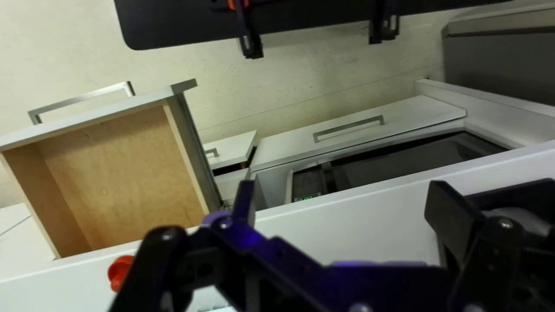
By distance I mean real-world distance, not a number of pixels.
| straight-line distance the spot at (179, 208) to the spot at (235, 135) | 0.72 metres |
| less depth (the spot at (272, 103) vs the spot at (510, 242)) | The spot at (510, 242) |
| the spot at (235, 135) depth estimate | 1.49 metres |
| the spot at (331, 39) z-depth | 1.35 metres |
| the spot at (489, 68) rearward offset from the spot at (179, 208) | 0.24 metres |
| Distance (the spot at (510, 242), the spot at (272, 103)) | 1.37 metres |
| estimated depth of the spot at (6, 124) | 1.50 metres |
